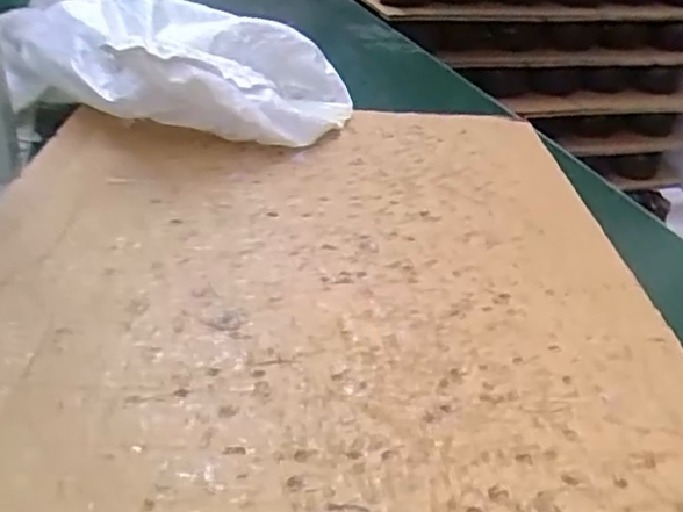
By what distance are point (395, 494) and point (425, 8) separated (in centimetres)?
131.9

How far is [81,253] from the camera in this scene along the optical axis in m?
0.396

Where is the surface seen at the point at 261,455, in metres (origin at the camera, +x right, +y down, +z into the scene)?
(-0.030, 0.076, 0.278)

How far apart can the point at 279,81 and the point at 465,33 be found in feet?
3.277

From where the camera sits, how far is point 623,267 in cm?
41.3

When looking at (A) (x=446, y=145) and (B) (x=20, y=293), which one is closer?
(B) (x=20, y=293)

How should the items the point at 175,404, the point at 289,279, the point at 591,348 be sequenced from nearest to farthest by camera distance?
the point at 175,404
the point at 591,348
the point at 289,279

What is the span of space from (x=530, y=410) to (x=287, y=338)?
0.371 feet

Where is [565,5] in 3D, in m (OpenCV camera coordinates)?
(0.471, -0.528, 1.536)

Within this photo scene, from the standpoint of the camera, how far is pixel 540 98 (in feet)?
5.315

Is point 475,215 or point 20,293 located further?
point 475,215

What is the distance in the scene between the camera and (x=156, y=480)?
266mm

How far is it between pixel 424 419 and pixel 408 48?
0.627 meters

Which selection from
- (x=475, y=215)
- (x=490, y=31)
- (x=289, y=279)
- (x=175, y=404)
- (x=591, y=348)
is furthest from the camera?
(x=490, y=31)

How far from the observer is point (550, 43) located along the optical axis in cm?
157.0

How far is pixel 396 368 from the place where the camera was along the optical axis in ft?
1.071

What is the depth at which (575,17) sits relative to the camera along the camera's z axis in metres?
1.559

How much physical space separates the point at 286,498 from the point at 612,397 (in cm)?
15.0

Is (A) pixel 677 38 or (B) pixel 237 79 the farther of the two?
(A) pixel 677 38

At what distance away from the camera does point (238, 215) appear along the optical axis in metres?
0.442

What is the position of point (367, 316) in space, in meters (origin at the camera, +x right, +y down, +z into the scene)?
(0.013, 0.030, 0.361)

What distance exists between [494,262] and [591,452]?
0.145 m

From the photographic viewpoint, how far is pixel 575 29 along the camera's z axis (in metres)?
1.572
